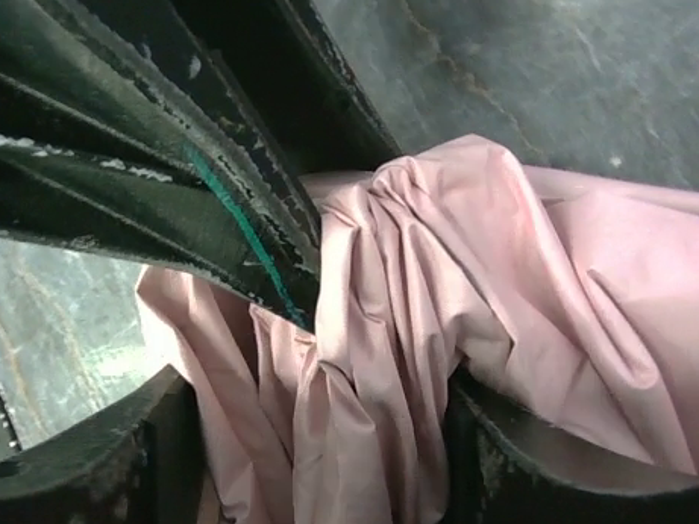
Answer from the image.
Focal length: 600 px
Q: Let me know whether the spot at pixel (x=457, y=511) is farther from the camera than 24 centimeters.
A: no
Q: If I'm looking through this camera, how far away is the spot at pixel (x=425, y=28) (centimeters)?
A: 13.8 centimeters
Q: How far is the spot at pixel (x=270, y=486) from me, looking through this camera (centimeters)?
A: 11.4 centimeters
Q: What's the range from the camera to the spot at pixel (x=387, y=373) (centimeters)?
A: 9.4 centimeters
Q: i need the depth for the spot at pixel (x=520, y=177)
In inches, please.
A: 4.0 inches
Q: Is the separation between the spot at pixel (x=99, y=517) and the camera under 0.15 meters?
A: yes
